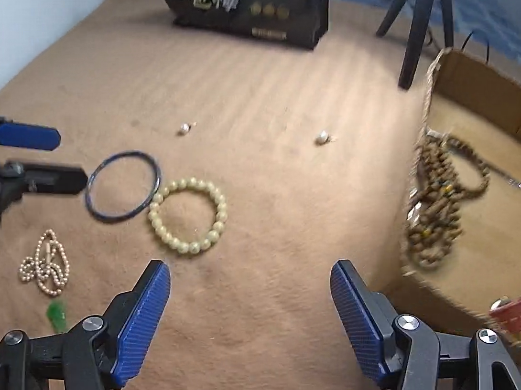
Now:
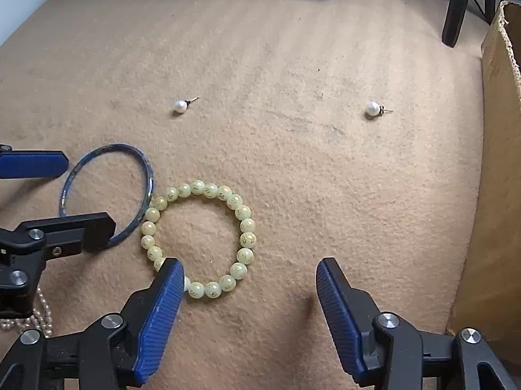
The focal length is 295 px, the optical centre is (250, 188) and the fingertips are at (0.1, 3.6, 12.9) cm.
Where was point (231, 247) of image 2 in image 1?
[209, 221]
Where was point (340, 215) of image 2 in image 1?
[287, 205]
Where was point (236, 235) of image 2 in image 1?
[214, 214]
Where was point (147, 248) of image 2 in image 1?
[151, 220]
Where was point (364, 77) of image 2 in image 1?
[321, 114]
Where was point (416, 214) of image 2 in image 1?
[344, 209]
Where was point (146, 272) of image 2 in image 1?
[149, 235]
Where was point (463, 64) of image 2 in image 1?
[411, 104]
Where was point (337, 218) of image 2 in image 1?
[284, 207]
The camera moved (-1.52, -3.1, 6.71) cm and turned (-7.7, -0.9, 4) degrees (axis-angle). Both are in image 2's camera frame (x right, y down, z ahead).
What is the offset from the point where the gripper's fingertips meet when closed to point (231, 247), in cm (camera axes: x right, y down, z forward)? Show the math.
Same point in image 1: (209, 221)
Lens distortion: small
Without the rotation = (209, 221) rotated by (7.7, 0.9, -4) degrees = (215, 184)
Disparity in y = 184 − 247 = -63 px
Pixels from centre = 184 − 188 = -4 px
Depth = (focal length × move down − pixels from centre × move ahead) ÷ disparity = (295 × (-3.1) − (-4) × 6.71) ÷ (-63) = (-914.5 − (-26.84)) ÷ (-63) = -887.66 ÷ (-63) = 14.1 cm
Right of the camera = (x − centre x) × depth ÷ focal length = (231 − 250) × 14.1 ÷ 295 = -0.9 cm
Down from the camera = (y − centre y) × depth ÷ focal length = (247 − 188) × 14.1 ÷ 295 = 2.8 cm
From the fingertips = (right, down, depth) − fingertips = (-0.9, 2.8, 14.1) − (0.1, 3.6, 12.9) = (-1.0, -0.8, 1.2) cm
Between the fingers? maybe
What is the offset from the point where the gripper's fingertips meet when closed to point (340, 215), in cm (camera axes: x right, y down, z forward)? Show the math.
Same point in image 1: (287, 205)
Lens distortion: small
Without the rotation = (287, 205) rotated by (7.7, 0.9, -4) degrees = (292, 163)
Disparity in y = 163 − 215 = -52 px
Pixels from centre = 163 − 188 = -25 px
Depth = (focal length × move down − pixels from centre × move ahead) ÷ disparity = (295 × (-3.1) − (-25) × 6.71) ÷ (-52) = (-914.5 − (-167.75)) ÷ (-52) = -746.75 ÷ (-52) = 14.4 cm
Right of the camera ≈ 4.5 cm
Down from the camera ≈ 1.4 cm
From the fingertips = (right, down, depth) − fingertips = (4.5, 1.4, 14.4) − (0.1, 3.6, 12.9) = (4.4, -2.2, 1.5) cm
Between the fingers? no
